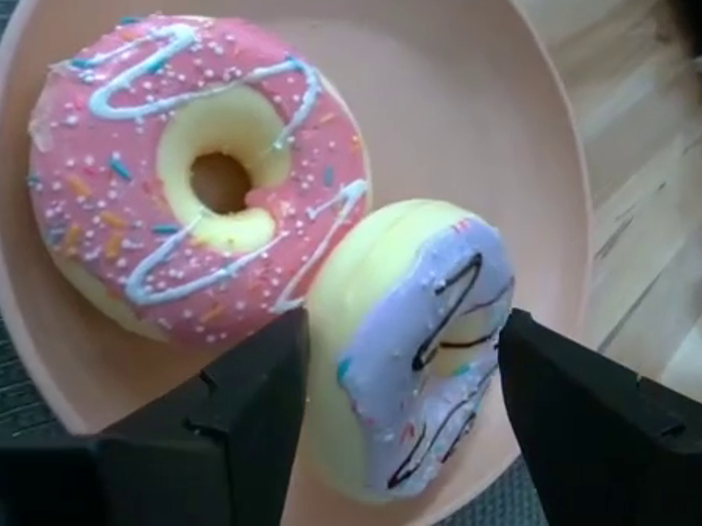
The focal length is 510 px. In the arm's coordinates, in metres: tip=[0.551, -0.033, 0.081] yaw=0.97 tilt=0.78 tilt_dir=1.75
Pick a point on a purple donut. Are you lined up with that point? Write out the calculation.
Purple donut: pixel (415, 362)
Where the gripper would land if it went straight down: (412, 338)
Error right in the picture ≈ 0.001 m
Error up in the picture ≈ -0.005 m
Picture right, in the arm's axes = (cos(yaw), sin(yaw)) = (cos(0.97), sin(0.97)) = (0.565, 0.825)
Picture up, in the arm's axes = (-sin(yaw), cos(yaw)) = (-0.825, 0.565)
Move = error right × picture right + error up × picture up = 0.001 × (0.565, 0.825) + (-0.005) × (-0.825, 0.565) = (0.005, -0.002) m
New position = tip + move = (0.551, -0.033) + (0.005, -0.002) = (0.556, -0.035) m
Distance to move = √(0.005² + (-0.002)²) = 0.005 m
Lined up (within 0.02 m)? 0.005 < 0.02, so yes
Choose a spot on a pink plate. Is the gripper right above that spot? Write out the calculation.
Pink plate: pixel (534, 152)
Where the gripper would land if it went straight down: (412, 338)
Error right in the picture ≈ 0.091 m
Error up in the picture ≈ 0.072 m
Picture right, in the arm's axes = (cos(yaw), sin(yaw)) = (cos(0.97), sin(0.97)) = (0.565, 0.825)
Picture up, in the arm's axes = (-sin(yaw), cos(yaw)) = (-0.825, 0.565)
Move = error right × picture right + error up × picture up = 0.091 × (0.565, 0.825) + 0.072 × (-0.825, 0.565) = (-0.008, 0.116) m
New position = tip + move = (0.551, -0.033) + (-0.008, 0.116) = (0.543, 0.083) m
Distance to move = √((-0.008)² + 0.116²) = 0.116 m
Lined up (within 0.02 m)? 0.116 ≥ 0.02, so no
